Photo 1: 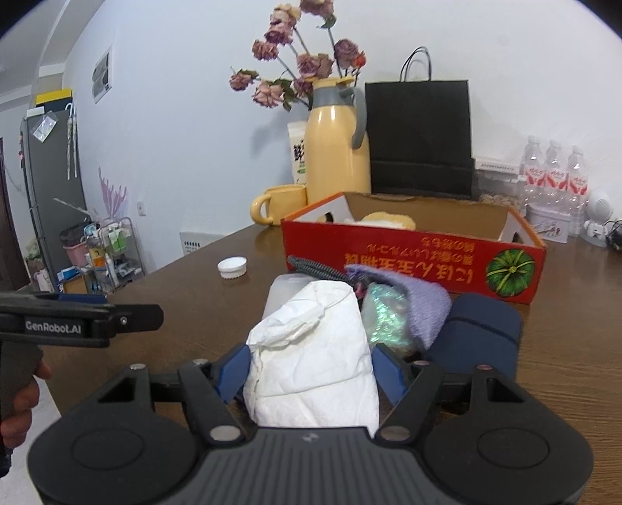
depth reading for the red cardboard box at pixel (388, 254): 32.1 centimetres.
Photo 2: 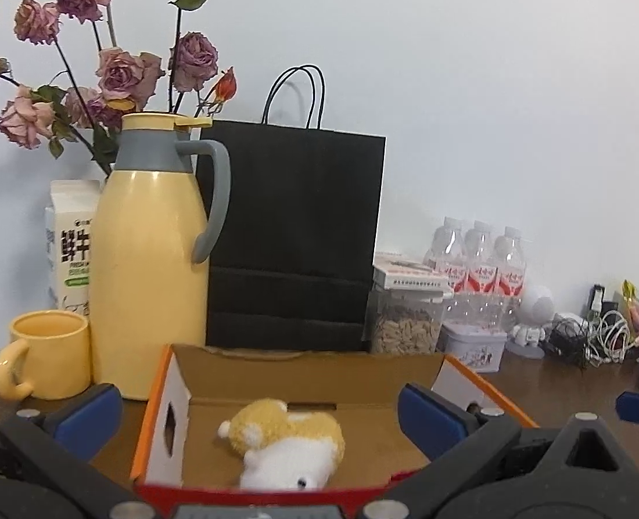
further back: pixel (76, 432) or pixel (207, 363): Pixel (207, 363).
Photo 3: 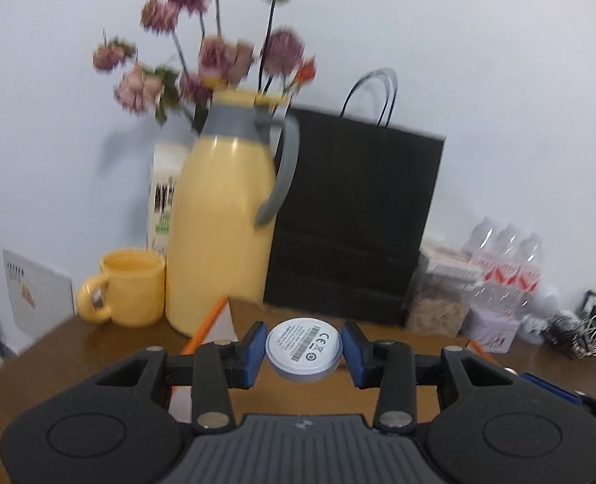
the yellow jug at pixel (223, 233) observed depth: 34.7 centimetres.
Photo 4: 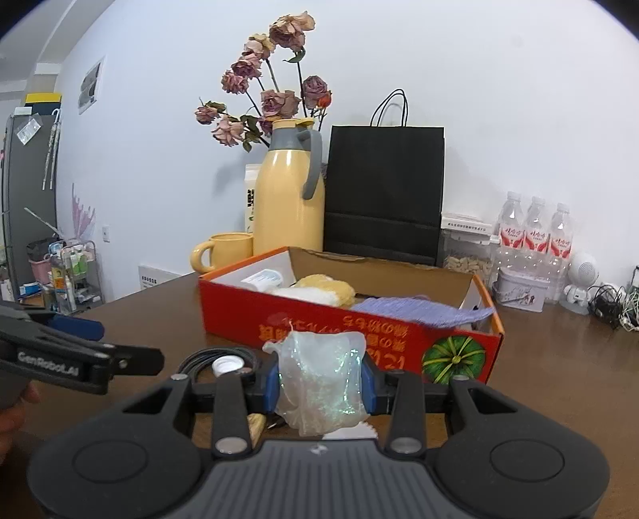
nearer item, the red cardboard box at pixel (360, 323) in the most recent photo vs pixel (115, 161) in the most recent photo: The red cardboard box at pixel (360, 323) in the most recent photo.
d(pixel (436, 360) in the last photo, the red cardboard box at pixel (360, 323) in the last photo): 7.8 centimetres.
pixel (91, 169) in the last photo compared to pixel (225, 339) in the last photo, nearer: Pixel (225, 339) in the last photo.
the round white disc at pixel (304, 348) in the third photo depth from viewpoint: 12.5 centimetres.
